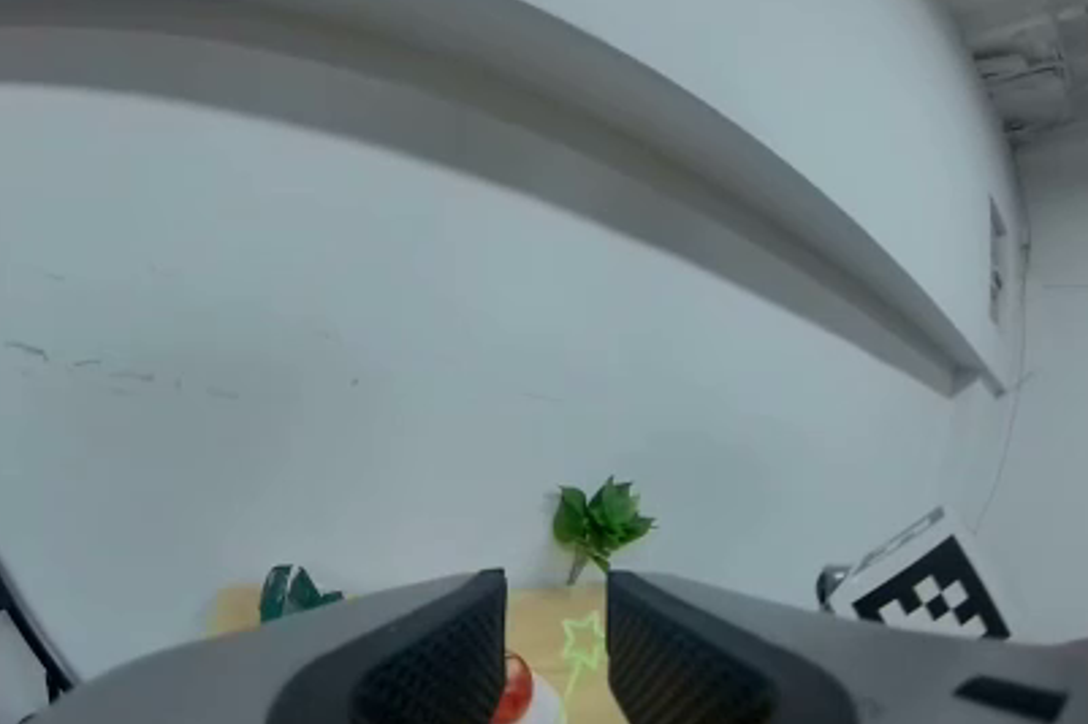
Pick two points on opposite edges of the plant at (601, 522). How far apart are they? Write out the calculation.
Physical size ≈ 14.4 cm
Endpoints: (558, 538), (638, 510)
Size in the image = sqrt((638 - 558)^2 + (538 - 510)^2) = 85 px
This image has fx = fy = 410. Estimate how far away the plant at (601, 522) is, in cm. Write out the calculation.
Distance from the camera = focal length * physical size / size in the image = 410 * 14.4 / 85 = 69.5 cm
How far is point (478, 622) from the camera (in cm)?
9.3
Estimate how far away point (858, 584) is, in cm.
14.5
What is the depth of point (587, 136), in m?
0.597
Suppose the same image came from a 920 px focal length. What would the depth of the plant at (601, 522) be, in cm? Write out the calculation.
Distance from the camera = focal length * physical size / size in the image = 920 * 14.4 / 85 = 155.9 cm
